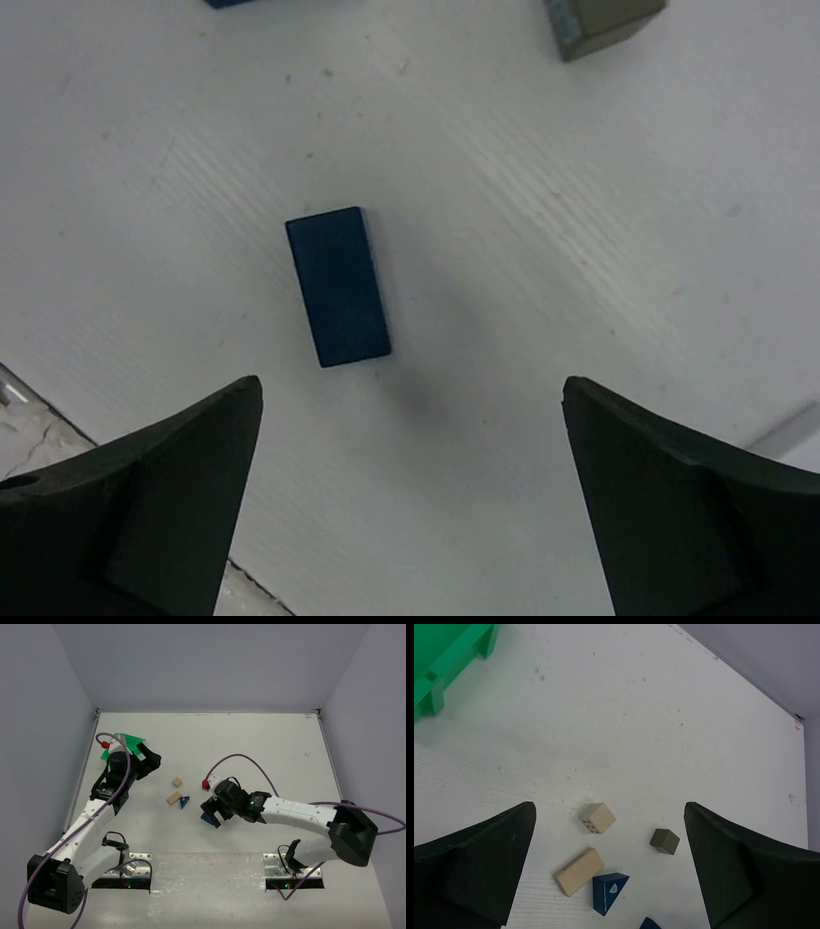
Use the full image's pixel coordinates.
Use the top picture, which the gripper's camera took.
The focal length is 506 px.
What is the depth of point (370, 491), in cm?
22.6
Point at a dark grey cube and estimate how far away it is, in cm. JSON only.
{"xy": [603, 23], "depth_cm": 16.2}
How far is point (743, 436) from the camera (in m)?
0.216
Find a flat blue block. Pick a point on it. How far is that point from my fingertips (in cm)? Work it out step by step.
Where the fingertips would meet: at (414, 377), depth ≈ 14.9 cm
Flat blue block: at (339, 286), depth ≈ 19.6 cm
Ahead = object depth - fingertip depth = 19.6 - 14.9 = 4.7 cm
Right of the fingertips ≈ -3.0 cm
Down from the fingertips ≈ -2.9 cm
Total distance = √(ahead² + right² + down²) = √(4.7² + (-3.0)² + (-2.9)²) = 6.3 cm
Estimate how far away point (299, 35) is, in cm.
19.2
